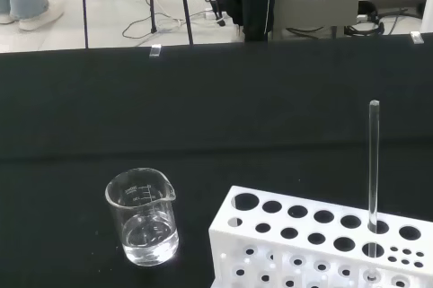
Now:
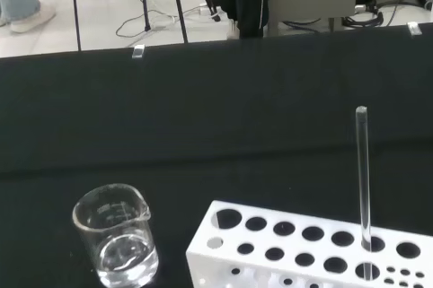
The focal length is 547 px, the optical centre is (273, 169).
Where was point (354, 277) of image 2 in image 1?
[361, 255]
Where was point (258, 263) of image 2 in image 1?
[274, 240]
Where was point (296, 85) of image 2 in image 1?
[305, 86]
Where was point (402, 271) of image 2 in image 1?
[404, 250]
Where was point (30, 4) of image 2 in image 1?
[39, 2]
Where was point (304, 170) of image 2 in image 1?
[313, 163]
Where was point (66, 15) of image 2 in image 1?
[73, 15]
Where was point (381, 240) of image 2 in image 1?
[385, 223]
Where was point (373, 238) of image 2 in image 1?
[378, 221]
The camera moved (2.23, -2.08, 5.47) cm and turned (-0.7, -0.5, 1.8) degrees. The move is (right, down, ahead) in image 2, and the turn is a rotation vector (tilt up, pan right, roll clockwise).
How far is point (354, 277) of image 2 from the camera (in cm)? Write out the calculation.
Same point in image 1: (361, 255)
Lens distortion: small
Corrected for the turn = (361, 255) rotated by (0.7, 0.5, -1.8) degrees = (368, 245)
Disparity in y = 245 - 277 = -32 px
Pixels from centre = 245 - 169 = 76 px
Depth = (focal length * move down - pixels from centre * move ahead) / disparity = (547 * (-2.08) - 76 * 5.47) / (-32) = (-1137.76 - 415.72) / (-32) = -1553.48 / (-32) = 48.5 cm
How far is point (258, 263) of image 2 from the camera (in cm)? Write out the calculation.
Same point in image 1: (274, 240)
Lens distortion: small
Corrected for the turn = (274, 240) rotated by (0.7, 0.5, -1.8) degrees = (281, 233)
Disparity in y = 233 - 263 = -30 px
Pixels from centre = 233 - 169 = 64 px
Depth = (focal length * move down - pixels from centre * move ahead) / disparity = (547 * (-2.08) - 64 * 5.47) / (-30) = (-1137.76 - 350.08) / (-30) = -1487.84 / (-30) = 49.6 cm
